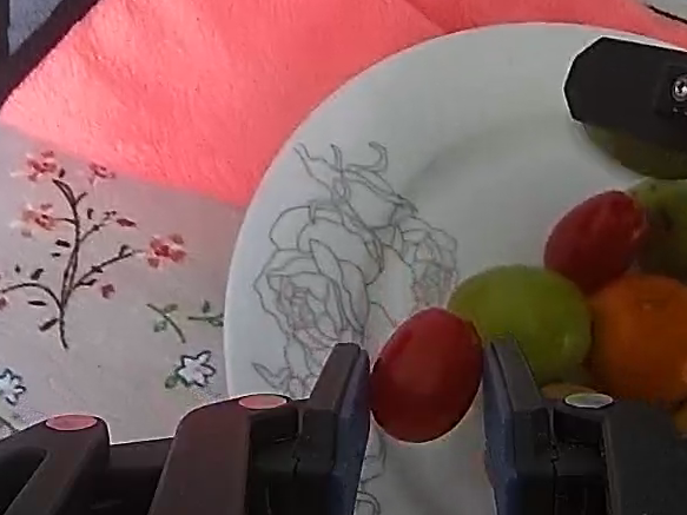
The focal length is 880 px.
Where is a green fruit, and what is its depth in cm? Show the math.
Pixel: (534, 308)
Edge pixels: (480, 273), (586, 358)
Size in the image = sqrt((586 - 480)^2 + (358 - 273)^2) = 136 px
Real size ≈ 3.0 cm
Distance = focal length * real size / size in the image = 880 * 3.0 / 136 = 19.4 cm
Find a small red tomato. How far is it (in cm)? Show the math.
Pixel: (429, 371)
Edge pixels: (388, 434), (464, 321)
Size in the image = sqrt((464 - 388)^2 + (434 - 321)^2) = 136 px
Real size ≈ 2.2 cm
Distance = focal length * real size / size in the image = 880 * 2.2 / 136 = 14.2 cm
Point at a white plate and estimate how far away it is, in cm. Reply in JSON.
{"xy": [442, 170], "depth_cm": 23.6}
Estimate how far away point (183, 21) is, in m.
0.234
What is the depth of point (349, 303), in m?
0.203
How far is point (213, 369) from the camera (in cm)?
20.1
